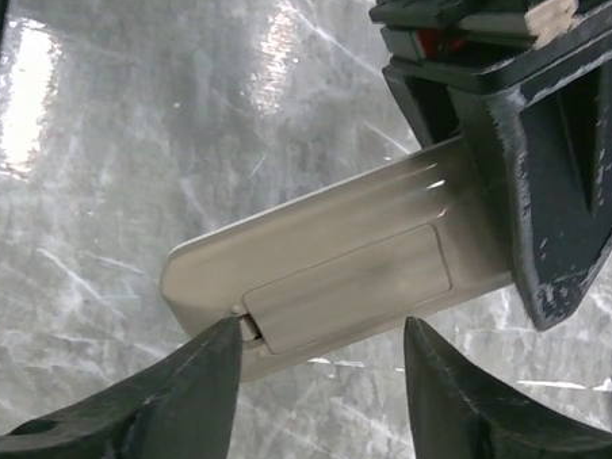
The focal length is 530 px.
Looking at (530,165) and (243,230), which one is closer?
(530,165)

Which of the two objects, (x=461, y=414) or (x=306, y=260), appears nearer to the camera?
(x=461, y=414)

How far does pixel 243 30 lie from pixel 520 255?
0.709 feet

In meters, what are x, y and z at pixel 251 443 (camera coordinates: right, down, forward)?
(-0.031, 0.121, 0.295)

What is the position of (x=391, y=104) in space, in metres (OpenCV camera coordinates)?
(0.052, -0.074, 0.321)

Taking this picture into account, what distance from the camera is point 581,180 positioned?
0.421ft

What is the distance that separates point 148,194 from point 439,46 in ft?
0.632

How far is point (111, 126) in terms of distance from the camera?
275 millimetres

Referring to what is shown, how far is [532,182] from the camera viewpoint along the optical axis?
12.2 centimetres

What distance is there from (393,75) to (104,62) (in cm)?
17.4

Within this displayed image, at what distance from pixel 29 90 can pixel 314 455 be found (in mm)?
245

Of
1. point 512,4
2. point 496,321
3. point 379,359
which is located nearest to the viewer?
point 512,4

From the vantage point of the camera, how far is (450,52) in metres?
0.119

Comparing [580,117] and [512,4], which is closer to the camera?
[512,4]

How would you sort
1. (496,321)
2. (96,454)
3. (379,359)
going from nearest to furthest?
(96,454) < (379,359) < (496,321)

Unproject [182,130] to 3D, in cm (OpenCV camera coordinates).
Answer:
(-6.4, -5.1, 28.5)

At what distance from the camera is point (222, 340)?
0.420 ft

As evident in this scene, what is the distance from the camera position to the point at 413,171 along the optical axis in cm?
14.0

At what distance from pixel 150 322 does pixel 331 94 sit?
0.160 m

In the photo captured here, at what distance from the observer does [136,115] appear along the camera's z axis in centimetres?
27.8

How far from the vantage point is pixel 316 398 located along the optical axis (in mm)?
307

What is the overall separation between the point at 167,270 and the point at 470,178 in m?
0.084

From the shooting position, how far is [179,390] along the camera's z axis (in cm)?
9.4
